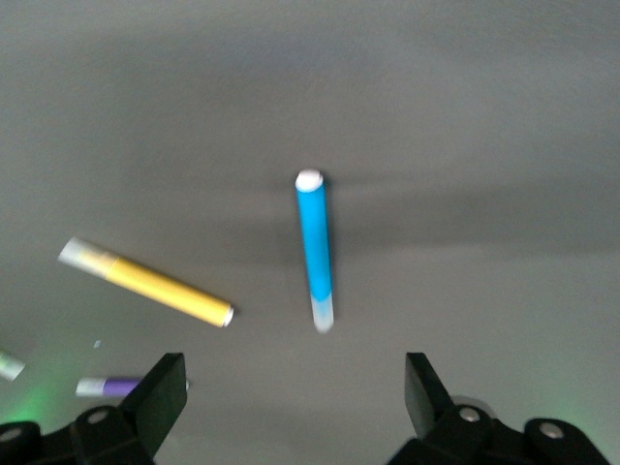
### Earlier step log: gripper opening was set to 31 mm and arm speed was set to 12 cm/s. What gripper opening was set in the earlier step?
The gripper opening was set to 31 mm.

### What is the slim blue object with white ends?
A marker

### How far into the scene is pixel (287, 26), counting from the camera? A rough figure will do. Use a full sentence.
Pixel (287, 26) lies at roughly 17 cm from the camera.

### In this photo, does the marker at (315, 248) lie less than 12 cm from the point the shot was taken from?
no

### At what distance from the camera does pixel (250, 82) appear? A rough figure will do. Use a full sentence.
Along the camera's viewing axis, pixel (250, 82) is 19 cm out.

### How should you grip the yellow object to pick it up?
Gently across its middle

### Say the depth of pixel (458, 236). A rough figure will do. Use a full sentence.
From where the picture was taken, pixel (458, 236) is about 24 cm away.

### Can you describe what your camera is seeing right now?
Several markers are lying on a plain grey surface, with the two black fingers of my gripper at the bottom of the view.

